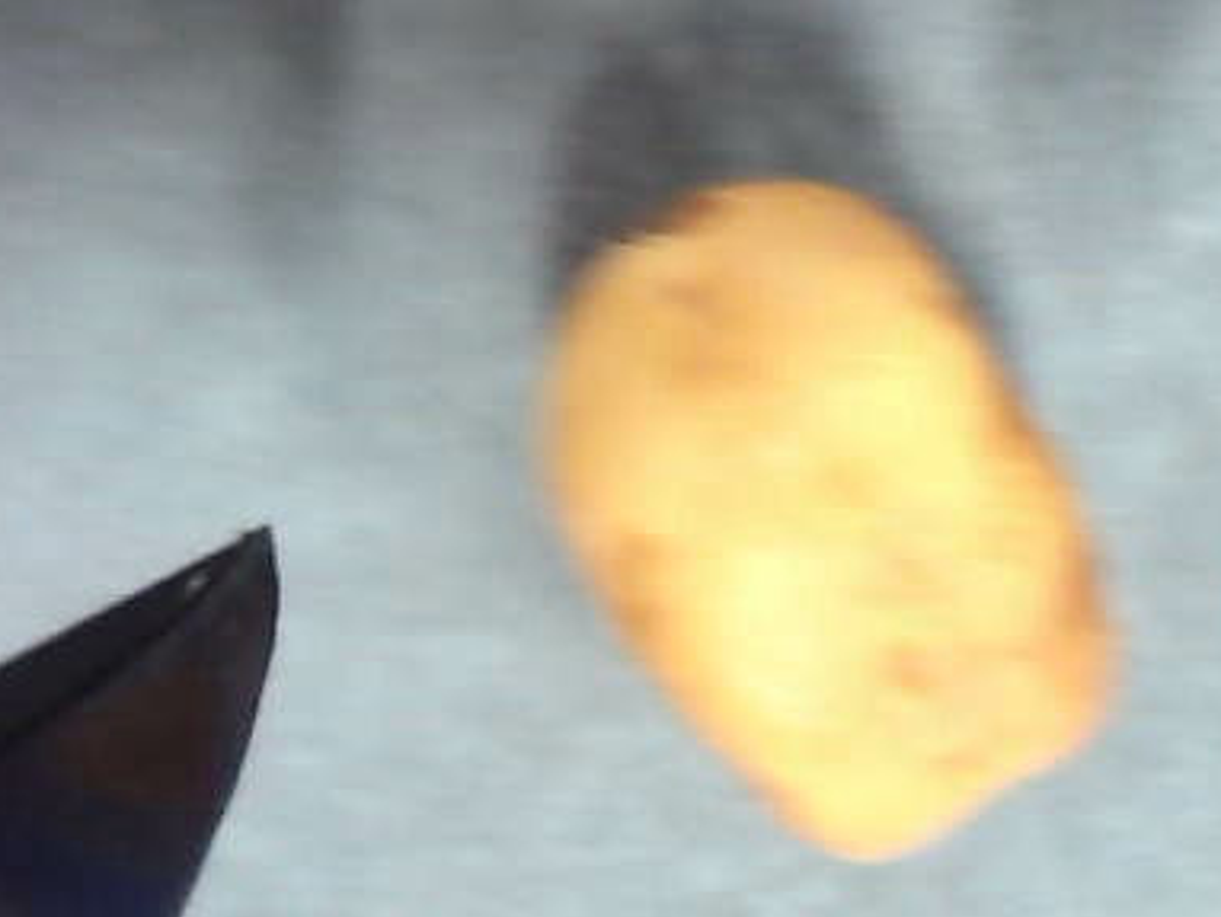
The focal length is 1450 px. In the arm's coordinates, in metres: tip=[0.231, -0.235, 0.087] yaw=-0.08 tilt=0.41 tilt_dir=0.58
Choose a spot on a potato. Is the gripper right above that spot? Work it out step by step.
Potato: pixel (816, 509)
Going straight down, the gripper lands at: (685, 494)
Gap right in the picture ≈ 0.014 m
Gap up in the picture ≈ -0.002 m
Picture right, in the arm's axes = (cos(yaw), sin(yaw)) = (cos(-0.08), sin(-0.08)) = (0.997, -0.080)
Picture up, in the arm's axes = (-sin(yaw), cos(yaw)) = (0.080, 0.997)
Move = gap right · picture right + gap up · picture up = 0.014 · (0.997, -0.080) + (-0.002) · (0.080, 0.997) = (0.014, -0.003) m
New position = tip + move = (0.231, -0.235) + (0.014, -0.003) = (0.245, -0.238) m
Distance to move = √(0.014² + (-0.003)²) = 0.014 m
Lined up (within 0.02 m)? 0.014 < 0.02, so yes
